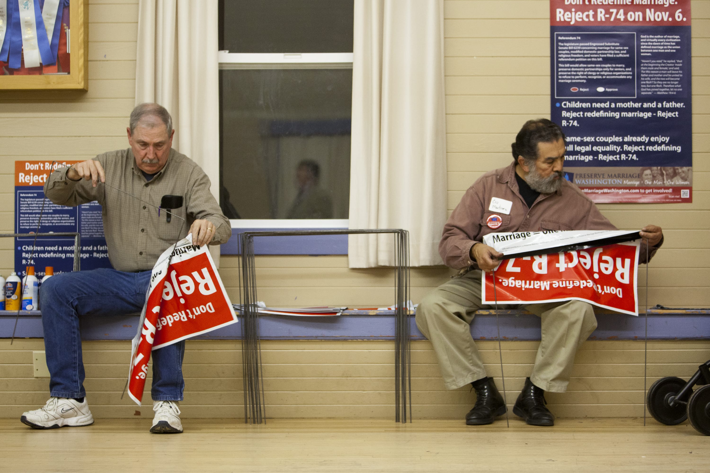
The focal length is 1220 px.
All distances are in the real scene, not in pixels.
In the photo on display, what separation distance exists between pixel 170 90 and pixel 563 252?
208 cm

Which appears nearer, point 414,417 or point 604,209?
point 414,417

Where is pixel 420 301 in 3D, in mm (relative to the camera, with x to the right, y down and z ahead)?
(305, 301, 5648)

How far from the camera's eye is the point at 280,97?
621 centimetres

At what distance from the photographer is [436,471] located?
11.3 ft

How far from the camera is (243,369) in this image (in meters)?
5.01

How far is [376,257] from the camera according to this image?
5809 millimetres

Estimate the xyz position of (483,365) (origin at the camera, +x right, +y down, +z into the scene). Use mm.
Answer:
(515, 521, 4883)

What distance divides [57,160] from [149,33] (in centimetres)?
81

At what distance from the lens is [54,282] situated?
15.2ft

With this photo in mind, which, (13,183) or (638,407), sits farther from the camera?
(13,183)

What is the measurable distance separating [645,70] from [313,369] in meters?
2.28

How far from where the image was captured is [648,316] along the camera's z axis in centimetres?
510

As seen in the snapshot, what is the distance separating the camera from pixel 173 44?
229 inches

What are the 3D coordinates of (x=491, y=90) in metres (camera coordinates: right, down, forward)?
(0.68, -0.73, 6.05)

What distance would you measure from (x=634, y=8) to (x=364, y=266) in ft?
6.07

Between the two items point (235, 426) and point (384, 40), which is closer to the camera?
point (235, 426)

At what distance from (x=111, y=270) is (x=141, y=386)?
2.37 feet

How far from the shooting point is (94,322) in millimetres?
5074

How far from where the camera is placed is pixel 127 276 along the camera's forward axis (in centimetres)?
491

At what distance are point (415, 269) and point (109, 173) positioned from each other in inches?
64.6
